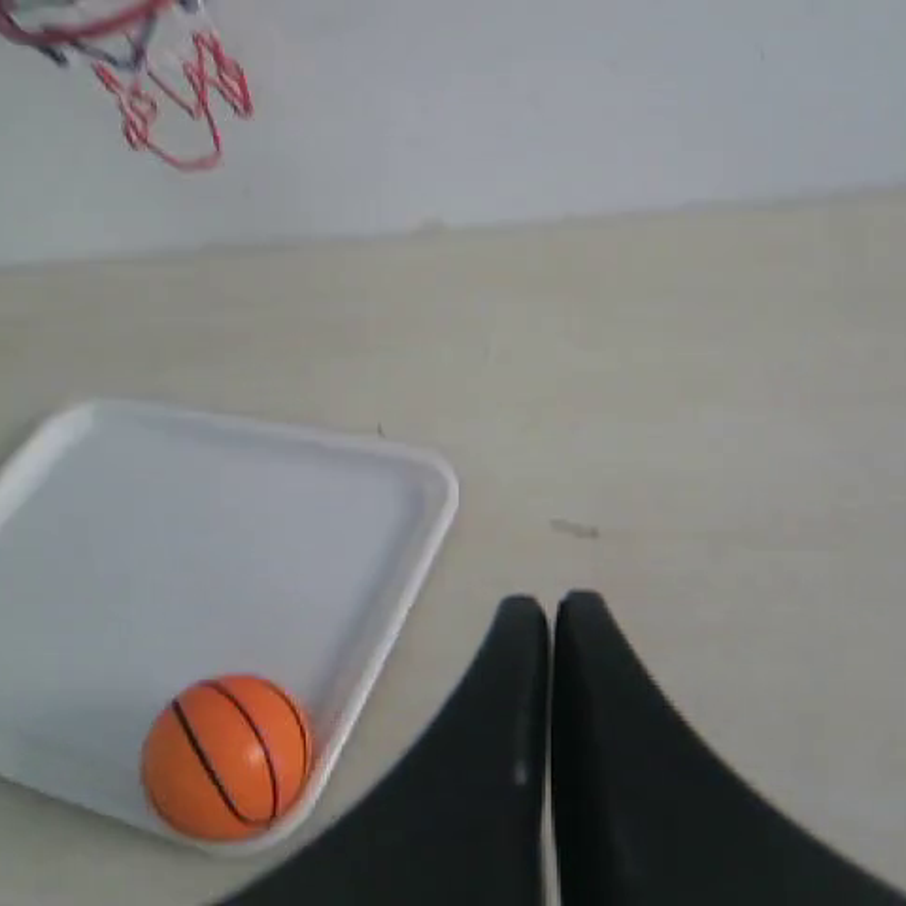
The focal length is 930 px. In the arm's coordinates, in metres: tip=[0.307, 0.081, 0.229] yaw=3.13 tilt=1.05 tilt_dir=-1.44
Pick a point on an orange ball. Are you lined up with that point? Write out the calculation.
Orange ball: at (229, 757)
Spot straight below the gripper: below the image
Error right in the image ≈ -0.152 m
Error up in the image ≈ 0.060 m
Image right, in the arm's axes = (cos(yaw), sin(yaw)) = (cos(3.13), sin(3.13)) = (-1.000, 0.012)
Image up, in the arm's axes = (-sin(yaw), cos(yaw)) = (-0.012, -1.000)
Move = error right × image right + error up × image up = -0.152 × (-1.000, 0.012) + 0.060 × (-0.012, -1.000) = (0.151, -0.062) m
New position = tip + move = (0.307, 0.081) + (0.151, -0.062) = (0.458, 0.019) m
Length of the move = √(0.151² + (-0.062)²) = 0.163 m
Lined up (within 0.02 m)? 0.163 ≥ 0.02, so no
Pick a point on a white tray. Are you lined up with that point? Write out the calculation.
White tray: at (125, 548)
Spot straight below the gripper: below the image
Error right in the image ≈ -0.270 m
Error up in the image ≈ 0.192 m
Image right, in the arm's axes = (cos(yaw), sin(yaw)) = (cos(3.13), sin(3.13)) = (-1.000, 0.012)
Image up, in the arm's axes = (-sin(yaw), cos(yaw)) = (-0.012, -1.000)
Move = error right × image right + error up × image up = -0.270 × (-1.000, 0.012) + 0.192 × (-0.012, -1.000) = (0.268, -0.195) m
New position = tip + move = (0.307, 0.081) + (0.268, -0.195) = (0.575, -0.114) m
Length of the move = √(0.268² + (-0.195)²) = 0.331 m
Lined up (within 0.02 m)? 0.331 ≥ 0.02, so no
